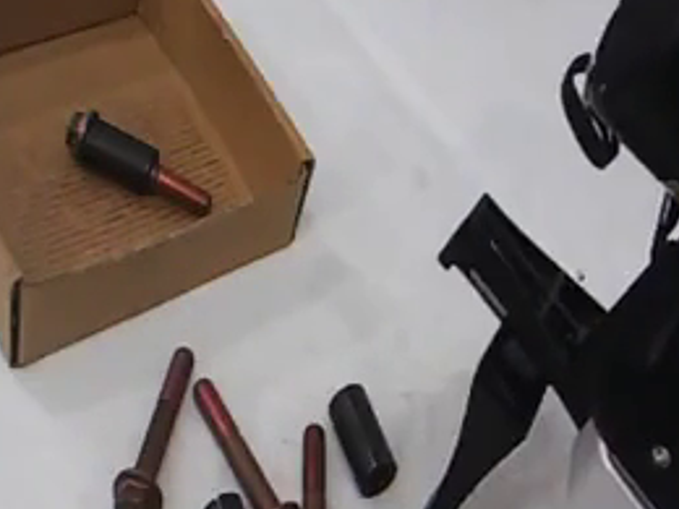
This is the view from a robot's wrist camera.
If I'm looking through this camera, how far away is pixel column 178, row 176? 0.512 m
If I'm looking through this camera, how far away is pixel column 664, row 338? 0.342 m
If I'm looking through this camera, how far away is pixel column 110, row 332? 0.483 m
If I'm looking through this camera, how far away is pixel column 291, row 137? 0.505 m
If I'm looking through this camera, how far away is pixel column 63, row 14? 0.556 m
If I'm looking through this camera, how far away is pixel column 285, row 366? 0.490 m
